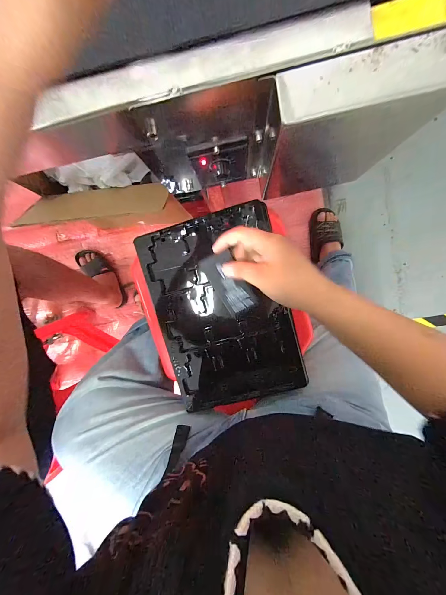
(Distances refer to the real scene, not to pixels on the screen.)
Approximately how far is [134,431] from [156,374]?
126 mm

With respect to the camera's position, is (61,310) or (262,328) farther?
(61,310)

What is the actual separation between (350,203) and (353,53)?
32.81 inches

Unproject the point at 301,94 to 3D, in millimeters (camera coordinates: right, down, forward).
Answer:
(50, -129, 152)

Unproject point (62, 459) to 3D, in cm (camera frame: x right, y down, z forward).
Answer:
(-28.0, 28.4, 41.8)

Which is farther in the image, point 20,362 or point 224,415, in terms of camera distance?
point 224,415

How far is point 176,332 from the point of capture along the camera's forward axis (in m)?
0.432

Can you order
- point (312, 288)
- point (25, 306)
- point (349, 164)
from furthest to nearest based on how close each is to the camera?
point (25, 306), point (349, 164), point (312, 288)

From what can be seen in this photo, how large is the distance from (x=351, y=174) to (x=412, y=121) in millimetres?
265

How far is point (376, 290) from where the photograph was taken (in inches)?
35.03

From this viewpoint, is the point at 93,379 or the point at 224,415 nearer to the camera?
the point at 224,415

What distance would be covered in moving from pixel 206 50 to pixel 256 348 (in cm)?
37.5

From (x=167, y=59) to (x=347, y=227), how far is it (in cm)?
91.0

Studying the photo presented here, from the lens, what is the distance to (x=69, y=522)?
1.221ft

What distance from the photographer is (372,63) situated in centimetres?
14.7

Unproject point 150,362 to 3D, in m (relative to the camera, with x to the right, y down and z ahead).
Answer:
(-0.165, 0.148, 0.545)

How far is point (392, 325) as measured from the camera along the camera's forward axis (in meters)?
0.239

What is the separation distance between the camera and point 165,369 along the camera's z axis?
0.484 m

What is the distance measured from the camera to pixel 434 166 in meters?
0.854

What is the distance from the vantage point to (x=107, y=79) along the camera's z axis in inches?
5.52

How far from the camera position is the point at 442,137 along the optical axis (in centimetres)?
83.5

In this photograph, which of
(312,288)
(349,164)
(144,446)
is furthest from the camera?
(349,164)

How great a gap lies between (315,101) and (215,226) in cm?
26.4
